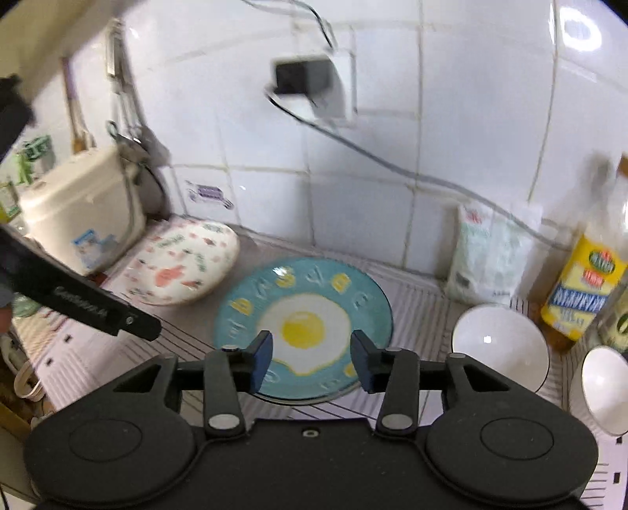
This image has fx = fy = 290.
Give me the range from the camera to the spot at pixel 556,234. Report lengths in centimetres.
Approximately 26.4 cm.
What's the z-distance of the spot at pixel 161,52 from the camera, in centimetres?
Approximately 34.3 cm.
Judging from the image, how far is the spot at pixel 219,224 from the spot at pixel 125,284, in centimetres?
Approximately 19.0 cm.
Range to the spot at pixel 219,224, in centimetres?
Approximately 48.5 cm.
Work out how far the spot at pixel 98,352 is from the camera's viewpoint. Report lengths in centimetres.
Approximately 33.1 cm.
